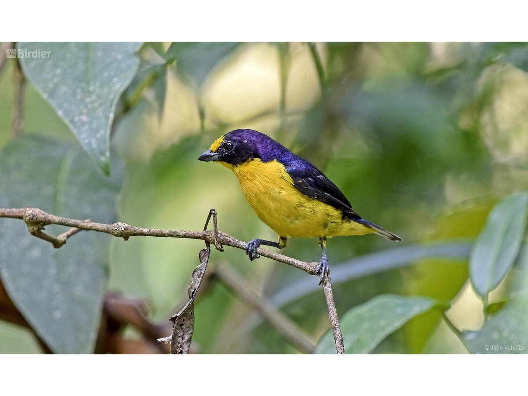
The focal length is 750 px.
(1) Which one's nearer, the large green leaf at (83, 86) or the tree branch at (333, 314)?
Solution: the tree branch
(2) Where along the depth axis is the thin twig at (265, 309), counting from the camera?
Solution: 40.7 cm
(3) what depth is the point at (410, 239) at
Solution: 43.9 cm
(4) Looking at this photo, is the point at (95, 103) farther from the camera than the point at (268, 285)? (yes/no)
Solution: no
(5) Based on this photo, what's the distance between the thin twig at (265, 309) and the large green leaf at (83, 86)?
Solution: 15.5 cm
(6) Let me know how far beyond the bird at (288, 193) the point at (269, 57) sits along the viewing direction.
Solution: 7.6 cm
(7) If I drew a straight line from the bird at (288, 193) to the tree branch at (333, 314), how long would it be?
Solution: 7.9 cm
